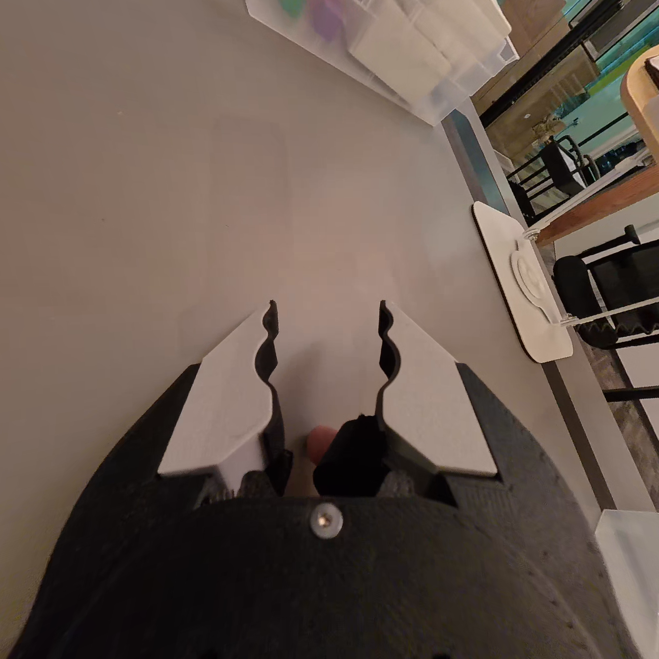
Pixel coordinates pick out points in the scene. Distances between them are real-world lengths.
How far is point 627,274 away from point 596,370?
190.8 cm

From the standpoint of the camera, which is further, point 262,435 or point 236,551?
point 262,435

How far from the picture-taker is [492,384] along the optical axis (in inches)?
10.29

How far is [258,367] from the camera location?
0.093 meters

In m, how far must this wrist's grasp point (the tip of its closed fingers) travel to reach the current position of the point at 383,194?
0.163

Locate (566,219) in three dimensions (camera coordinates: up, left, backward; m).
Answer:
(0.820, -1.770, -2.068)

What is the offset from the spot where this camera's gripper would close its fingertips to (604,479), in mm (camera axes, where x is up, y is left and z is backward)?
(-194, -329, -179)

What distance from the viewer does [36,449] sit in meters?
0.092

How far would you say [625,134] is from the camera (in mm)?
2689

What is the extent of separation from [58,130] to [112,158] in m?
0.021

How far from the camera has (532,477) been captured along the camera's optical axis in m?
0.060

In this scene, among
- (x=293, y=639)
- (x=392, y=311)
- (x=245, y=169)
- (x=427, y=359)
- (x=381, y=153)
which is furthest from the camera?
(x=381, y=153)

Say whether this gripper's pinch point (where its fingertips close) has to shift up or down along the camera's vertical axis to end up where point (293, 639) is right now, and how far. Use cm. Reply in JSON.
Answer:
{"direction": "down", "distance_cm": 5.7}

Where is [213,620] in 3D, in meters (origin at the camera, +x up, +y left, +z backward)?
(-0.041, 0.016, -0.039)

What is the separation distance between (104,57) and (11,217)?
11.1 centimetres

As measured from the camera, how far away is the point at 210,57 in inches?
7.55

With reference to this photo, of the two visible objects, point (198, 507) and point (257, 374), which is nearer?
point (198, 507)

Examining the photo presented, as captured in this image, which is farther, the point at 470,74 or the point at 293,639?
the point at 470,74

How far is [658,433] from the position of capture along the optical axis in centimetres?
313.9

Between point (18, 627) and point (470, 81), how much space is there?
0.519m

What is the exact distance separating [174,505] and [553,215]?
0.495 m

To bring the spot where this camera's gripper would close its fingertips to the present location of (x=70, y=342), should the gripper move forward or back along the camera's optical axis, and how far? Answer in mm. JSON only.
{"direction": "back", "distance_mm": 47}

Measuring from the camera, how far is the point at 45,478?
0.091m

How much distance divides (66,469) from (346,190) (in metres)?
0.237

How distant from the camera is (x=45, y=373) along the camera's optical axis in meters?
0.099

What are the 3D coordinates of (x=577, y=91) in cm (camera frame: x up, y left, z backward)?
(240.9, -251.4, -279.9)

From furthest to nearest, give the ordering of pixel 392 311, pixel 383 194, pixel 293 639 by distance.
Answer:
pixel 383 194 → pixel 392 311 → pixel 293 639
